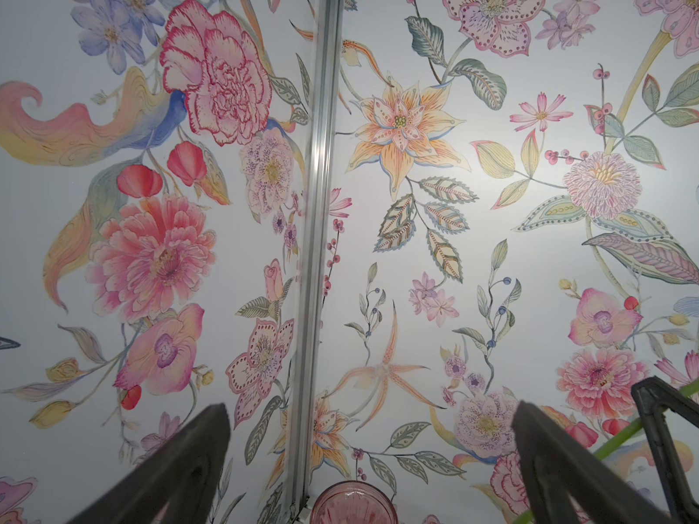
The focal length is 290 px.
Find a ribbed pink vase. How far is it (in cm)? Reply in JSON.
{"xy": [351, 503], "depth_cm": 36.2}
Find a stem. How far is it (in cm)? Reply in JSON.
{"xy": [662, 39], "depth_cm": 42.1}
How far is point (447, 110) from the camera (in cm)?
51.6
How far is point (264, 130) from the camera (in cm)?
43.9
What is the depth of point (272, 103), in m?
0.450
